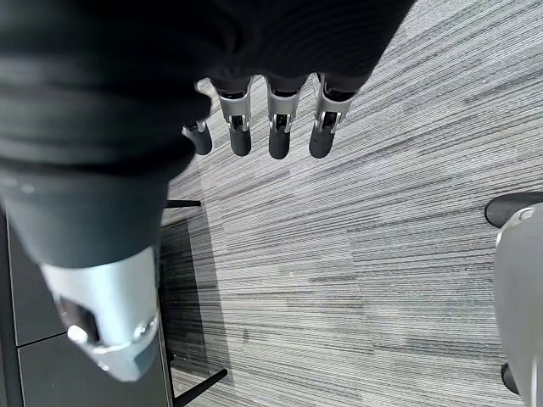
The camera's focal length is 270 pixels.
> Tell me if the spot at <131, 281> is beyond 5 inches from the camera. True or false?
false
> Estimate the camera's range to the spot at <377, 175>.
It's about 24.9 inches away.
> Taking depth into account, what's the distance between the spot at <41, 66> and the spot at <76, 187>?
Around 0.9 inches.
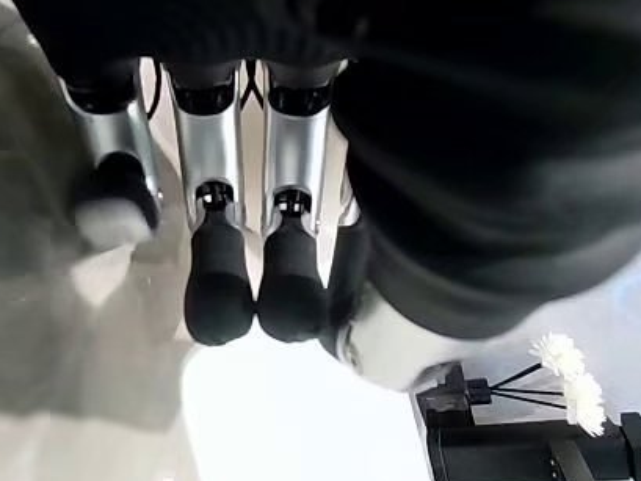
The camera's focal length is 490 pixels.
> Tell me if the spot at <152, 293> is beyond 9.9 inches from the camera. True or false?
false
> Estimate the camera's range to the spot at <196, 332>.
It's about 5.1 inches away.
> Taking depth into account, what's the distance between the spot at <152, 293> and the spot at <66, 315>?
Around 1.1 inches.
